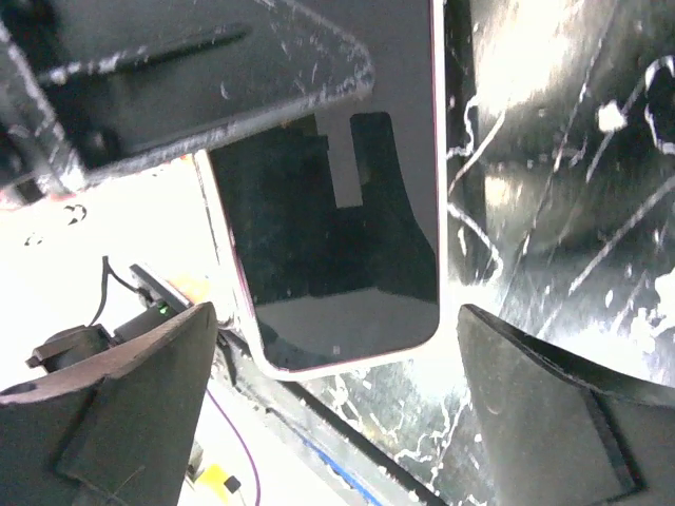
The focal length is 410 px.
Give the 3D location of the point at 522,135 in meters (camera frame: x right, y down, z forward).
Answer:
(0.055, -0.037, 0.125)

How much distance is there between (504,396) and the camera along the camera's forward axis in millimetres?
106

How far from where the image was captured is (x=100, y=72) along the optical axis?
92 millimetres

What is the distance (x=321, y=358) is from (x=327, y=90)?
95 mm

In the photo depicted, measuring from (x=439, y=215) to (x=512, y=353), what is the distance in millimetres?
57

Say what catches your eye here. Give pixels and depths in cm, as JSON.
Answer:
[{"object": "phone", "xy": [338, 232], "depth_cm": 13.8}]

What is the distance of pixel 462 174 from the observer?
0.477 feet

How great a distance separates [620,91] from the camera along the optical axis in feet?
0.339

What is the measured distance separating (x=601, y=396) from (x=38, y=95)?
0.391 feet

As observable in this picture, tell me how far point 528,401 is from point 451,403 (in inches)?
5.14

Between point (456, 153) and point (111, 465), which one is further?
point (456, 153)

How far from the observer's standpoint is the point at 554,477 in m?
0.081

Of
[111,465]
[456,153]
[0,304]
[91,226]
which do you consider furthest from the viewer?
[0,304]

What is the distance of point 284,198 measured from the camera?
0.130m

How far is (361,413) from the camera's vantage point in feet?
0.962

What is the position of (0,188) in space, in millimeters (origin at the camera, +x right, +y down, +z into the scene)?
(-69, -14, 83)

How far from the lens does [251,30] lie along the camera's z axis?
0.101 m

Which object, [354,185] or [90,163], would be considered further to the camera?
[354,185]
